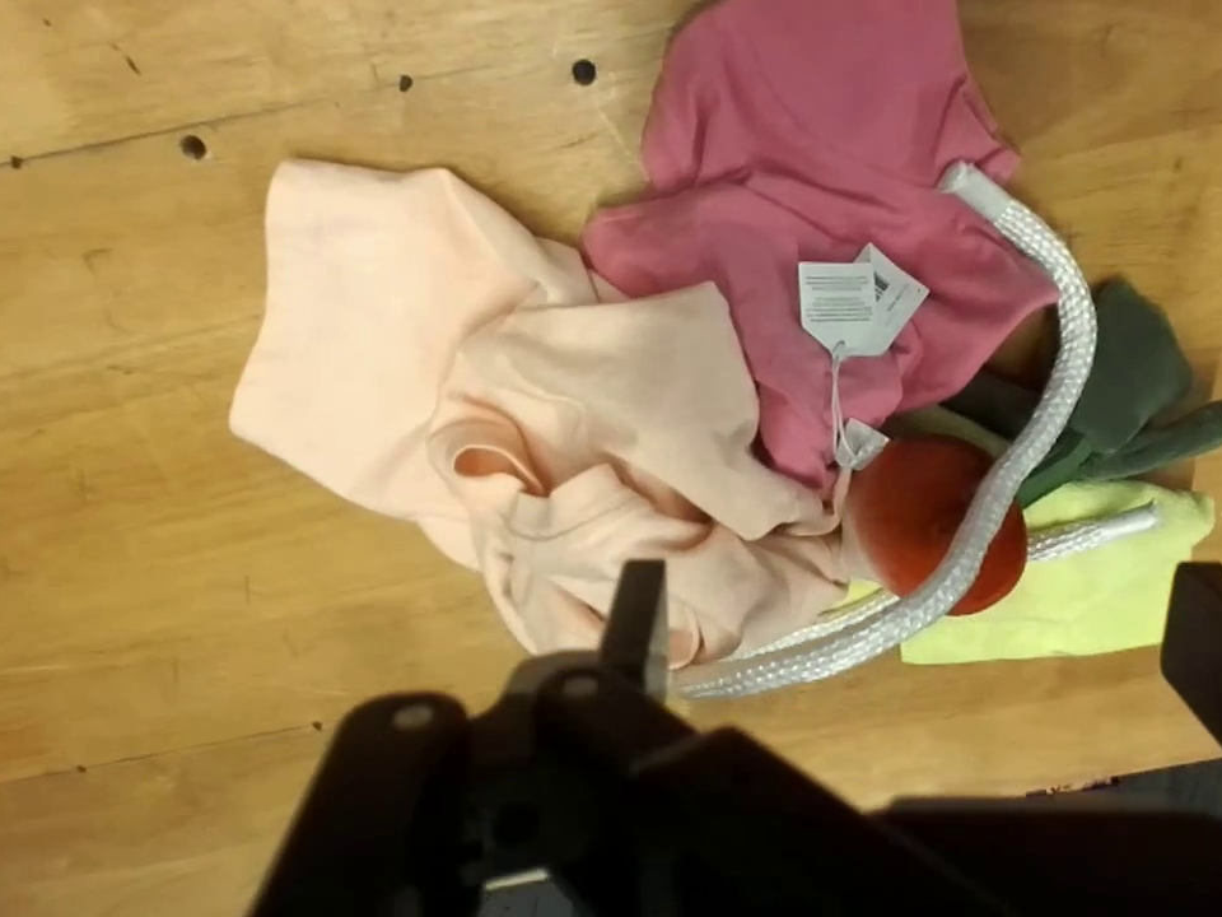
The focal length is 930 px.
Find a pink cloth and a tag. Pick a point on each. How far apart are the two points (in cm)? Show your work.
Pink cloth: at (517, 412), depth ≈ 39.7 cm
Tag: at (834, 284), depth ≈ 37.2 cm
Gap across the image ≈ 14.1 cm
Depth gap = 39.7 - 37.2 = 2.5 cm
Total distance = √(gap across the image² + depth gap²) = √(14.1² + 2.5²) = 14.3 cm
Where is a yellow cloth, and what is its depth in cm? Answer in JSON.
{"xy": [1082, 609], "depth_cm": 44.2}
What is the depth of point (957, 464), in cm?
37.8
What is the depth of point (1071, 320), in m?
0.395
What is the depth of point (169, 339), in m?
0.412
